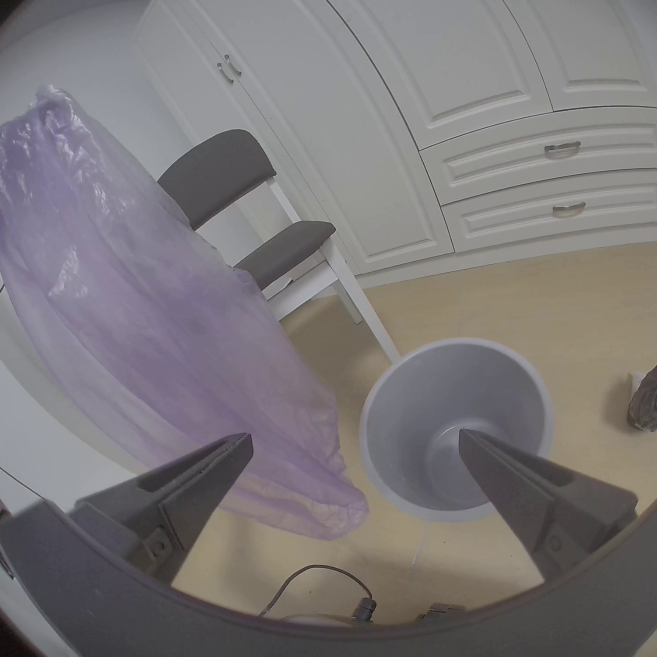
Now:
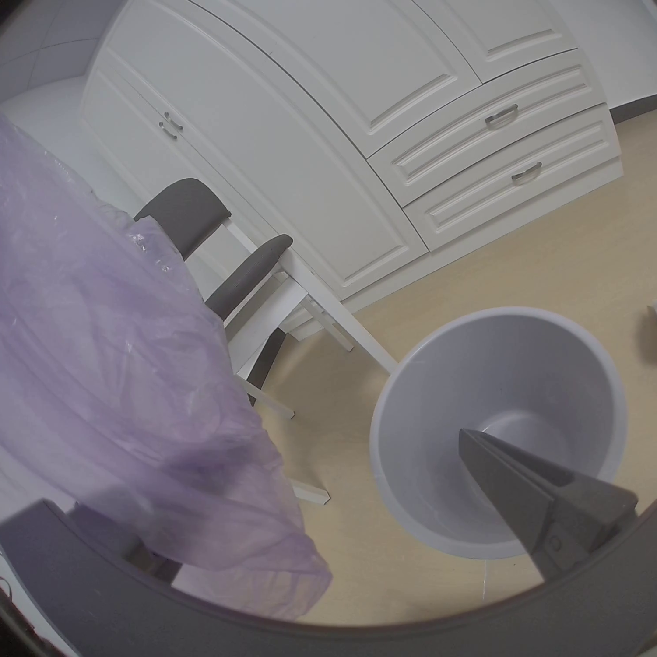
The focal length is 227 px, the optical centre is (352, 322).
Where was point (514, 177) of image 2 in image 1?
[555, 209]
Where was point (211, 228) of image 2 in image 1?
[254, 183]
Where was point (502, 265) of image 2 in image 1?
[517, 287]
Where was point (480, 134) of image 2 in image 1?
[536, 159]
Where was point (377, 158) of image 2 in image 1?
[430, 153]
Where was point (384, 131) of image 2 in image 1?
[444, 129]
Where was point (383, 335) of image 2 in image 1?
[391, 318]
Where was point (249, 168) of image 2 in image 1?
[301, 129]
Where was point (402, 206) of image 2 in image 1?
[441, 204]
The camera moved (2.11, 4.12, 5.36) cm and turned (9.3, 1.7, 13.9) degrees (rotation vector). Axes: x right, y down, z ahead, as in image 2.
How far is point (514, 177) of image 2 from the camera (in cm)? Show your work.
Same point in image 1: (555, 209)
Lens distortion: too large to triangulate
Depth by eye ≈ 51.2 cm
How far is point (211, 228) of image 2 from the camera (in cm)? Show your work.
Same point in image 1: (254, 183)
Lens distortion: too large to triangulate
Depth by eye ≈ 54.0 cm
